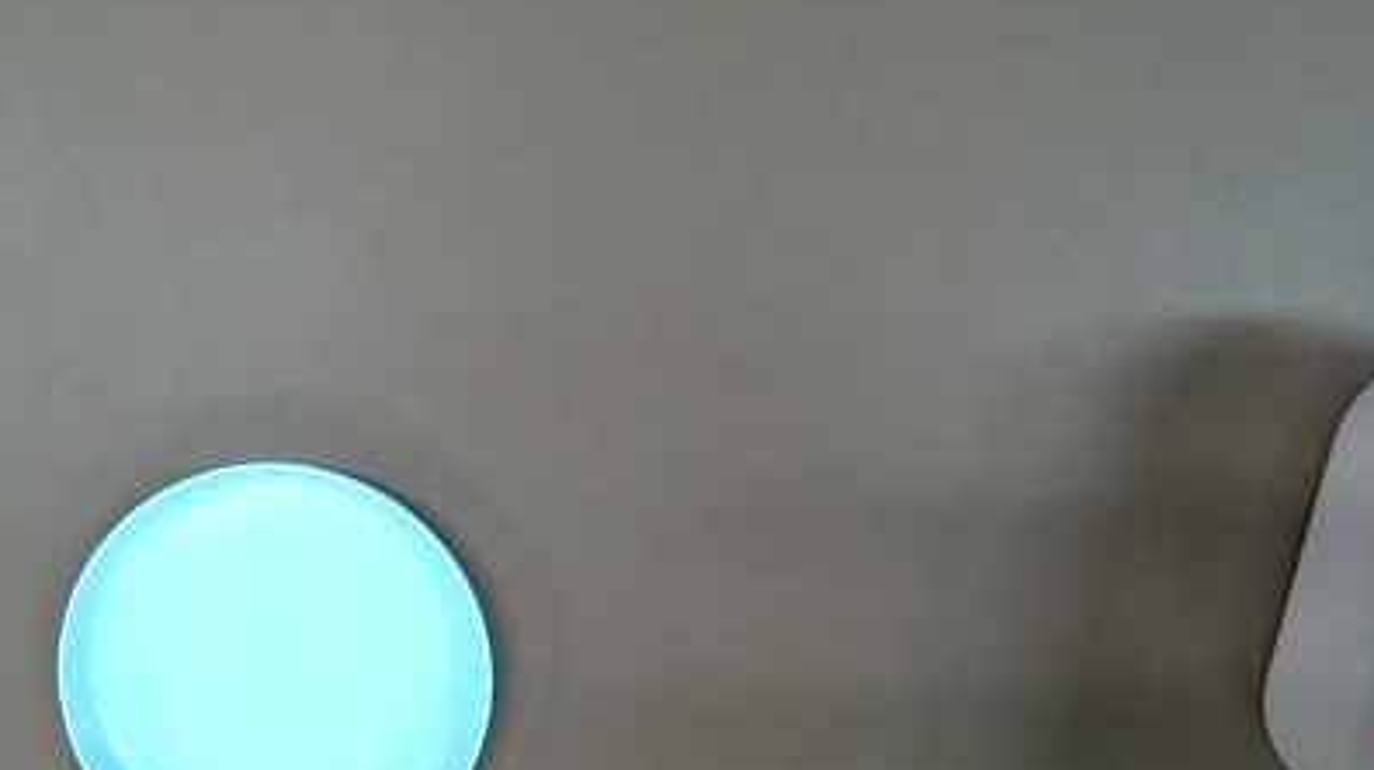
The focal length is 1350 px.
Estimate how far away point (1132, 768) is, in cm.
60.1
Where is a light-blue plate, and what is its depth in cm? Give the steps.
Pixel: (272, 632)
Edge pixels: (60, 674), (490, 674)
Size in the image = 490 − 60 = 430 px
Physical size ≈ 18.6 cm
Depth = focal length × physical size / size in the image = 1350 × 18.6 / 430 = 58.4 cm
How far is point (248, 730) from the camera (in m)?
0.594
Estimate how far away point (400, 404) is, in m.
0.578
